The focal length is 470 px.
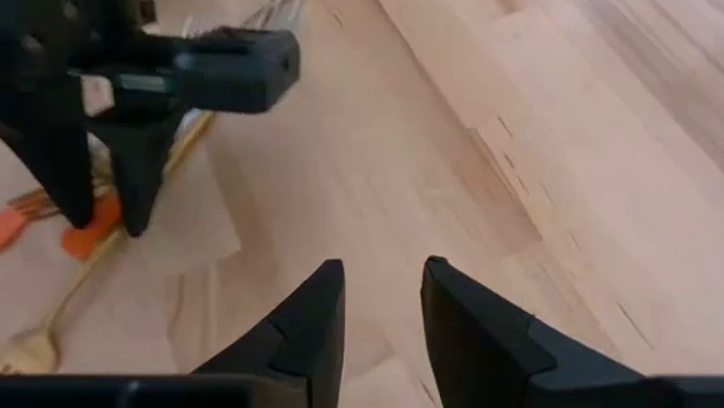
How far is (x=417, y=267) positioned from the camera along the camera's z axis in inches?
9.24

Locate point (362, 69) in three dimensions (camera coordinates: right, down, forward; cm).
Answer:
(0.0, -8.2, 28.6)

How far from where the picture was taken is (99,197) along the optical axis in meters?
0.24

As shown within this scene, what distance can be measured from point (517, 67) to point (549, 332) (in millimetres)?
249

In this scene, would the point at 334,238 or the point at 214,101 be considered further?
the point at 334,238

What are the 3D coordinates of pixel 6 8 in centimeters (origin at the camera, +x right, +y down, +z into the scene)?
(-9.8, -5.4, 12.4)

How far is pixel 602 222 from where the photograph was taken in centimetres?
24.7

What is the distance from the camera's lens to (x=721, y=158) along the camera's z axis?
0.26 m

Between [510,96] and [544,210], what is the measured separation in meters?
0.07

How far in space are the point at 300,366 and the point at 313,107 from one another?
22.9cm

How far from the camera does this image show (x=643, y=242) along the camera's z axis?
0.24m

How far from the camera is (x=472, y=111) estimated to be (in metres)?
0.27

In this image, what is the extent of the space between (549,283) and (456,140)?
0.294 ft

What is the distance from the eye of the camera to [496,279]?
9.17 inches

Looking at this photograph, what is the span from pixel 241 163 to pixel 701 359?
0.792ft

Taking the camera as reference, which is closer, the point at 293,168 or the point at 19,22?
the point at 19,22

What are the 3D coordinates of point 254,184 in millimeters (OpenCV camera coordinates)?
(-58, -11, 252)

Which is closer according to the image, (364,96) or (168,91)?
(168,91)

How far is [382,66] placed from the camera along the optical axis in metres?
0.29

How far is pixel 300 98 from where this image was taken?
0.28 m

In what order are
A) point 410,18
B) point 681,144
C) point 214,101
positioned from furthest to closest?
1. point 410,18
2. point 681,144
3. point 214,101

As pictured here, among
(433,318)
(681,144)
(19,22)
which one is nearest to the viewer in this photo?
(433,318)

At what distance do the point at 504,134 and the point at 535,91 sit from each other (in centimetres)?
3.8
